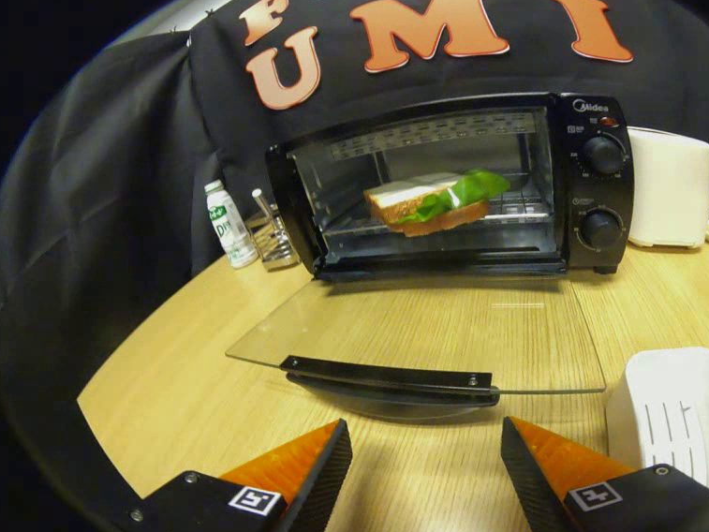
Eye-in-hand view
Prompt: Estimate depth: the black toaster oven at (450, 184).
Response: 22.8 centimeters

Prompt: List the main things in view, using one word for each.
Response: Oven, sandwich, bottle, table, gripper, curtain, letters

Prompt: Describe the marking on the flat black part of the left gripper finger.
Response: A black-and-white square tag.

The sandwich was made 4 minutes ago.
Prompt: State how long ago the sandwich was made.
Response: The sandwich was made 4 minutes ago.

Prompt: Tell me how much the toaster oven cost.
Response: Can't tell from the photo.

